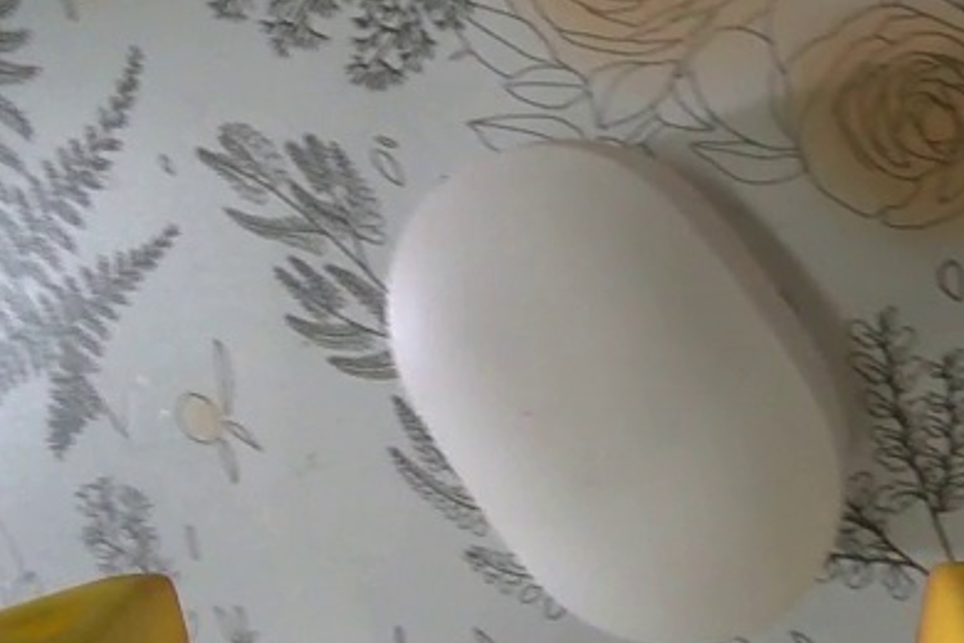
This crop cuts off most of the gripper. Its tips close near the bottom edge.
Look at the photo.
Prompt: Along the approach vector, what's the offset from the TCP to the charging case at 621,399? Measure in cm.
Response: 2.5

